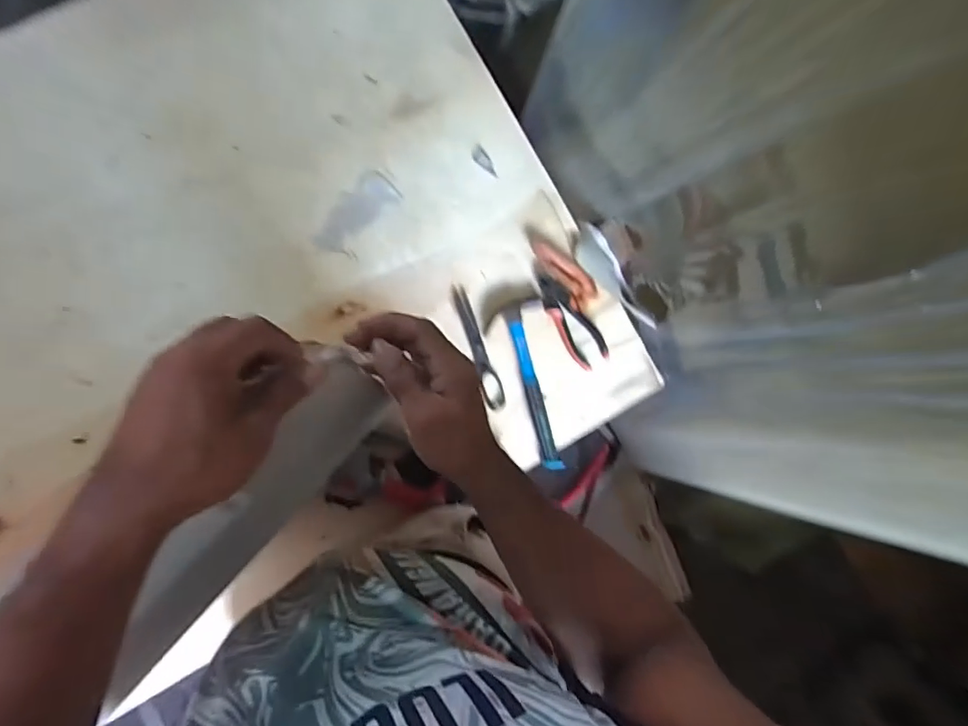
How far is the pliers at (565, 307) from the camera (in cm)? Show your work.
Opposite edges: (537, 280), (590, 365)
True span parallel to the image plane: about 16.0 cm
Span in the image = sqrt((590 - 537)^2 + (365 - 280)^2) = 100 px
Focal length: about 520 px
Depth = focal length * true span / span in the image = 520 * 16.0 / 100 = 83.2 cm
